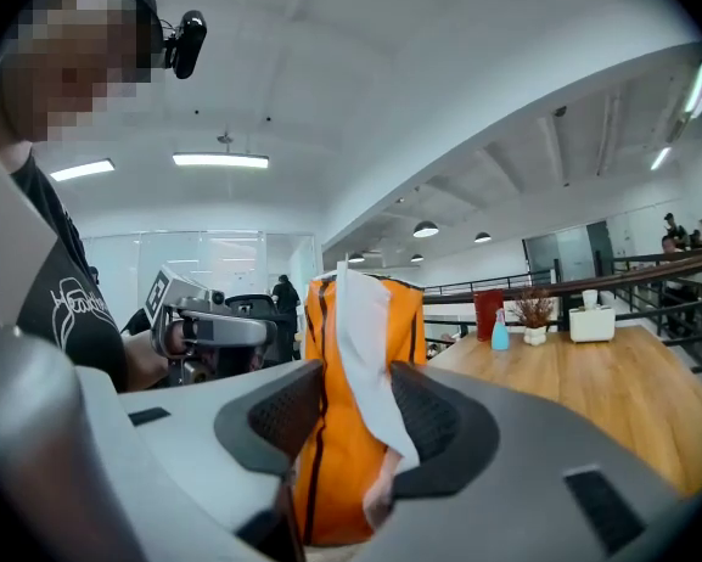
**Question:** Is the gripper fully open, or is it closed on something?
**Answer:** Closed on an item.

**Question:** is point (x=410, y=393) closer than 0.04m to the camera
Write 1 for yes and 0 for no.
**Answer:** 0

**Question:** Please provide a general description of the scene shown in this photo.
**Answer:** A gripper holds an orange and white item with dark stripes in the foreground of a bright indoor space with white walls and ceiling lights. To the right is a wooden table with several objects on it, with dark railings beyond. To the left, a person in a dark printed shirt is holding a grey device.

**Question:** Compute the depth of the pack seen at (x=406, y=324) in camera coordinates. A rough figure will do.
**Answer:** 0.1m.

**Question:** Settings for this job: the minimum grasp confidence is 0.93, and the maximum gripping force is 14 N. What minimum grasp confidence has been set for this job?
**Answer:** 0.93

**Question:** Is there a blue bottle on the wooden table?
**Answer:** Yes, there is.

